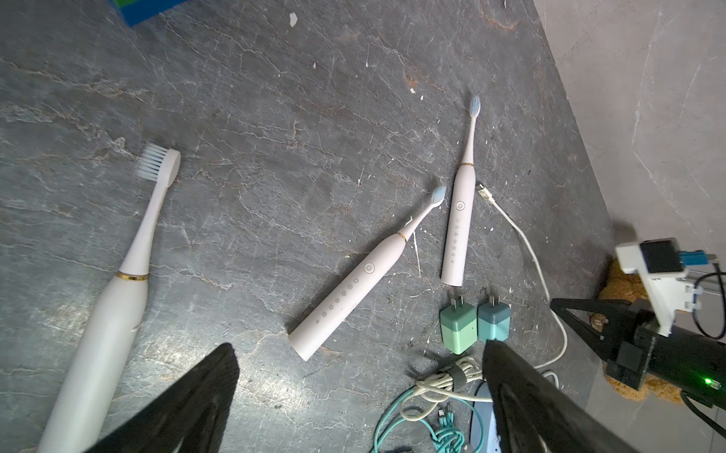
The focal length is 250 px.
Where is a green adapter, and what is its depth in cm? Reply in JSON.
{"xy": [457, 316], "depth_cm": 30.4}
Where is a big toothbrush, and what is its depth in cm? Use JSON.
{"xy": [465, 181], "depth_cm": 30.4}
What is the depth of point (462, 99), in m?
0.312
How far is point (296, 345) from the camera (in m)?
0.204
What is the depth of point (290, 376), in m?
0.224
